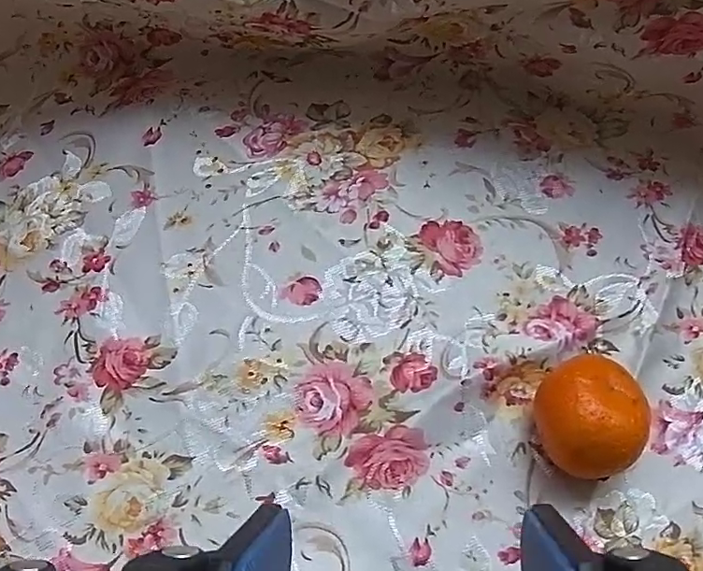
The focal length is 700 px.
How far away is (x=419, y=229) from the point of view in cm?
27.9

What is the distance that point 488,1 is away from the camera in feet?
0.82

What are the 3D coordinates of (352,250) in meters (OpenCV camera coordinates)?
(0.000, -0.014, 0.275)

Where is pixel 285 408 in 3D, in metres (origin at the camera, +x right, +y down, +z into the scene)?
(-0.024, 0.044, 0.250)

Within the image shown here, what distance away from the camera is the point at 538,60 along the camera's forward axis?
0.937 ft

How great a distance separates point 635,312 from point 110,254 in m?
0.21

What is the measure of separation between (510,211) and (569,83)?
0.223 ft

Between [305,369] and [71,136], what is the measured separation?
15.8 cm

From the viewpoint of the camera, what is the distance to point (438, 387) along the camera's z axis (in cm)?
25.0

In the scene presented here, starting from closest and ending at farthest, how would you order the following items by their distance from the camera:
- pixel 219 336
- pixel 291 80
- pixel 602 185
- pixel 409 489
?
pixel 409 489 → pixel 219 336 → pixel 602 185 → pixel 291 80

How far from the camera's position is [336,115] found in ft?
0.99

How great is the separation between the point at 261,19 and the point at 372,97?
0.07 metres

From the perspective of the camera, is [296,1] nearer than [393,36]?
Yes

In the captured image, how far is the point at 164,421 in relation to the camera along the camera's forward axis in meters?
0.25

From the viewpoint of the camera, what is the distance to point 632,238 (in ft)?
0.91

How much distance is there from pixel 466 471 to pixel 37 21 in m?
0.28

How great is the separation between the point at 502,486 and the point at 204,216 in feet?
0.52

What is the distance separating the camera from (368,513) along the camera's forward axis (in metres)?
0.23

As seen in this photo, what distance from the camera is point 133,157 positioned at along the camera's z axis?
29.4 cm

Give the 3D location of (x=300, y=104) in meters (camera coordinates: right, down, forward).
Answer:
(-0.023, -0.081, 0.306)

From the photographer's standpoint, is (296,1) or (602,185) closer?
(296,1)

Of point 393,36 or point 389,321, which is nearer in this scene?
point 389,321

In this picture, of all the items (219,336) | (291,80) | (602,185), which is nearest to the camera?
(219,336)
